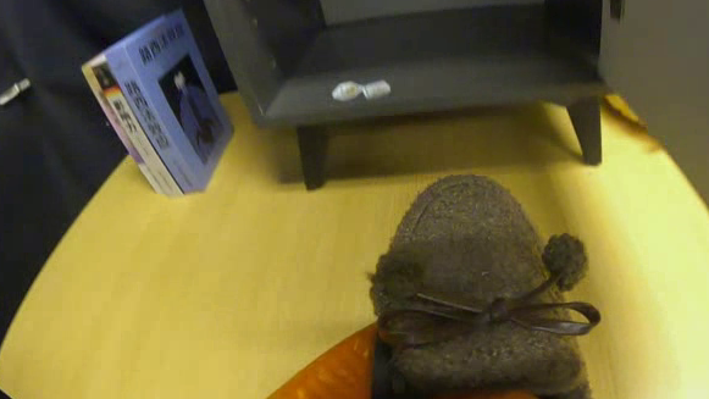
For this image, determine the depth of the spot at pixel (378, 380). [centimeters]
11

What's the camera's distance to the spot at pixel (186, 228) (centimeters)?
48

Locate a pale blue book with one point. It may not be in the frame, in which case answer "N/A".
(166, 103)

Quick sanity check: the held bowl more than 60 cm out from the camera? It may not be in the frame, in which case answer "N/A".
N/A

